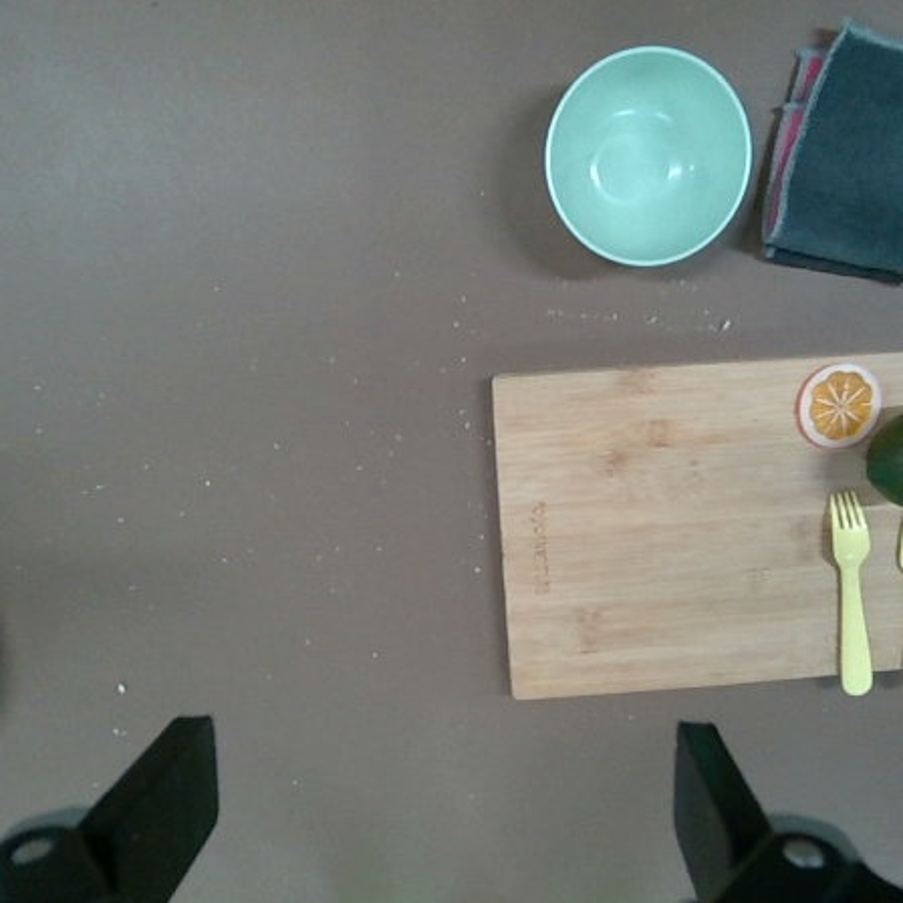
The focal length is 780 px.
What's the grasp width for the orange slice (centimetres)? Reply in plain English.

Best guess: 5.5 centimetres.

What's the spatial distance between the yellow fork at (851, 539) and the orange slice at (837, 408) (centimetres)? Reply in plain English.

Roughly 9.2 centimetres.

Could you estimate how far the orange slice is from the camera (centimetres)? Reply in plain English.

It's 52.0 centimetres away.

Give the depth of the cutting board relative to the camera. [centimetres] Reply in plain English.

Somewhere near 54.0 centimetres.

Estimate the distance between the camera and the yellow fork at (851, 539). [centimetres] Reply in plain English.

Close to 53.5 centimetres.

